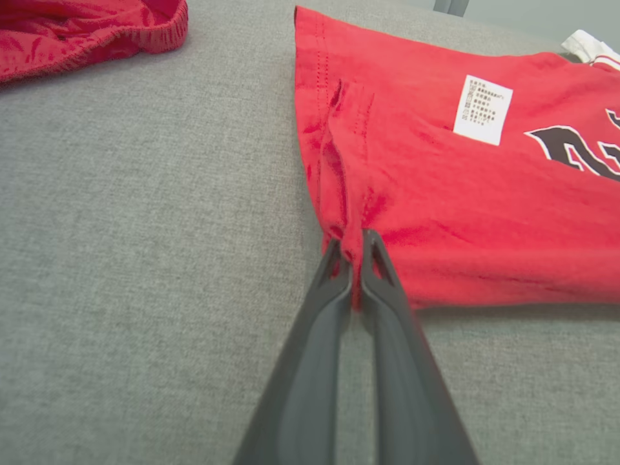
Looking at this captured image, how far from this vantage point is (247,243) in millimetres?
138

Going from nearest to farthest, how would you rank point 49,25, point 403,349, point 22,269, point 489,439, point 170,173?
point 403,349 < point 489,439 < point 22,269 < point 170,173 < point 49,25

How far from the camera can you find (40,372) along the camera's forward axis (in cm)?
11.3

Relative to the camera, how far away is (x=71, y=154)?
0.516 feet

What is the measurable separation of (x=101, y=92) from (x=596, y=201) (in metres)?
0.283

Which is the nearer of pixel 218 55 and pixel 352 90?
pixel 352 90

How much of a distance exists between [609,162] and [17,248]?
0.314 m

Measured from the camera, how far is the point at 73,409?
10.9 centimetres

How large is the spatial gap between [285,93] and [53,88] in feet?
0.424

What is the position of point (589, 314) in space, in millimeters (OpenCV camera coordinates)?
(127, 38, 128)

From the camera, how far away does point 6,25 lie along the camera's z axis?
20.1cm

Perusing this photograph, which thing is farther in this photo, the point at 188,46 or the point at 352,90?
the point at 188,46

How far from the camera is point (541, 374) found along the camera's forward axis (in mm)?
117

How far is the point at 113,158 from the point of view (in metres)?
0.157

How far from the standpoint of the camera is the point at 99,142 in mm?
162

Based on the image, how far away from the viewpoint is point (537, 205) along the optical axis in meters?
0.152

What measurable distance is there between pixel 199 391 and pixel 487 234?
0.137 m

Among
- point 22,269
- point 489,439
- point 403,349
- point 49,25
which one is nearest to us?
point 403,349

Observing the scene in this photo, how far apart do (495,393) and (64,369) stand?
155 mm

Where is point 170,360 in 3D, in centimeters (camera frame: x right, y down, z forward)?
(-4.8, 4.5, 11.6)

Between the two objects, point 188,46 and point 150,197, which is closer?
point 150,197

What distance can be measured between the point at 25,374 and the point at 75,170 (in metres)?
0.087

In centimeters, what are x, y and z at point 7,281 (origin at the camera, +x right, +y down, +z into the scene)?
(-11.3, 1.9, 12.6)
